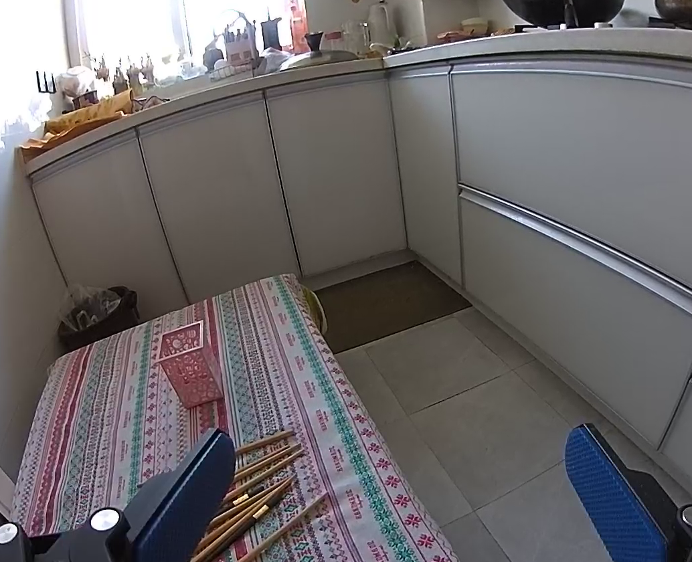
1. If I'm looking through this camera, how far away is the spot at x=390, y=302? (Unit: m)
1.352 m.
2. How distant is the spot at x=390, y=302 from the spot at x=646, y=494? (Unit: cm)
129.2 cm.
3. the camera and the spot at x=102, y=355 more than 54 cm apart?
Yes.
